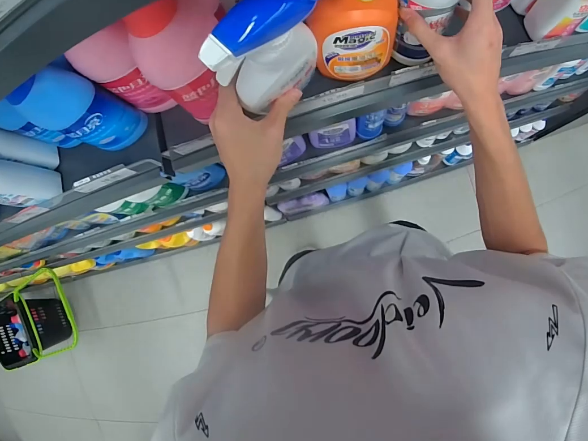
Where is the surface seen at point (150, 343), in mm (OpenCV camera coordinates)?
(-717, 632, 1579)

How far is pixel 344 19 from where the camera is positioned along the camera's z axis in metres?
0.309

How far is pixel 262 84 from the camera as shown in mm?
298

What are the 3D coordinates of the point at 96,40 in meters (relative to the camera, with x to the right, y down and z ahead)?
(-0.176, -0.159, 0.243)

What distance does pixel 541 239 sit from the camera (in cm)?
35.7

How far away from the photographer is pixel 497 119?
300mm

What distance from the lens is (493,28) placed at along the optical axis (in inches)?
9.83

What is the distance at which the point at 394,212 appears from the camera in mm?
1596

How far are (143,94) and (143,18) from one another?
16.8 centimetres

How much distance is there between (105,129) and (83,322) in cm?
188.0

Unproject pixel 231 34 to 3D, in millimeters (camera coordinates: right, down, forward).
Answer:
(-37, -111, 184)

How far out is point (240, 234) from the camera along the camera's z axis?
1.282ft

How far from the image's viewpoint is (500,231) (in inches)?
14.81

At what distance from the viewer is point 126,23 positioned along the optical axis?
9.07 inches
